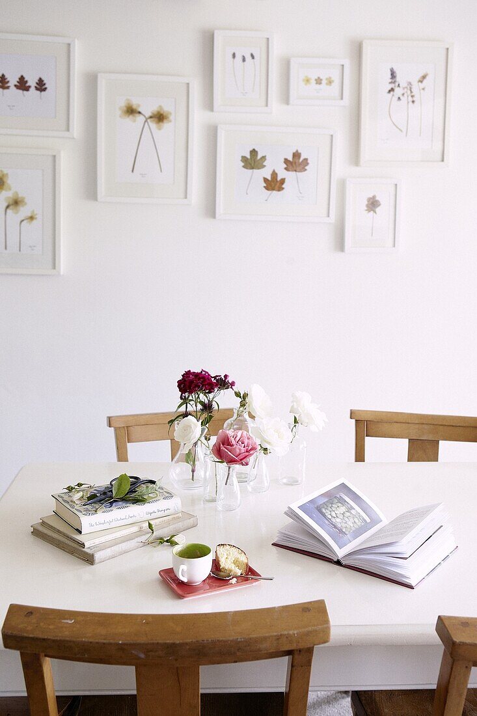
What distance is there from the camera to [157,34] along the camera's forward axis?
2514mm

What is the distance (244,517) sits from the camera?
138cm

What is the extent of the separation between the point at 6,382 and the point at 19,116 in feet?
3.51

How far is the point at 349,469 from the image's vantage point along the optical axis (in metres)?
1.75

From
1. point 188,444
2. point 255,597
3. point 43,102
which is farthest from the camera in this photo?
point 43,102

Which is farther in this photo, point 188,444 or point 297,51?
point 297,51

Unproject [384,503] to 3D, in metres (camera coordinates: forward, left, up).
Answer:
(1.50, -0.35, -0.34)

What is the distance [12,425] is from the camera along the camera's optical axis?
8.71 feet

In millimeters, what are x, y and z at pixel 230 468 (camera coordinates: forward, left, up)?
(1354, 17, -238)

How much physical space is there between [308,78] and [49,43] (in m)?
1.03

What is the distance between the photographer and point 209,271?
2.66 m

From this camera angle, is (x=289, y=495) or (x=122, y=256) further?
(x=122, y=256)

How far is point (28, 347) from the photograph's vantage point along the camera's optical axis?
2621 mm

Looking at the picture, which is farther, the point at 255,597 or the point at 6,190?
the point at 6,190

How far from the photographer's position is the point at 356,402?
2.78 metres

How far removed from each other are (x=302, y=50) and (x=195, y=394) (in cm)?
179

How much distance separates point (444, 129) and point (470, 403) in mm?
1182

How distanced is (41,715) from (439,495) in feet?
3.59

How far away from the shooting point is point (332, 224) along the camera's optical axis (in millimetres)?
2672

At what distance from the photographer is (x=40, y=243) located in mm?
2557

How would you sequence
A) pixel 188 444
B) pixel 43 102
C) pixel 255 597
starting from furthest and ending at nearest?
1. pixel 43 102
2. pixel 188 444
3. pixel 255 597

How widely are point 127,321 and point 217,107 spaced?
3.10 ft

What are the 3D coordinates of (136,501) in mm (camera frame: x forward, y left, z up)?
(1271, 206, -289)
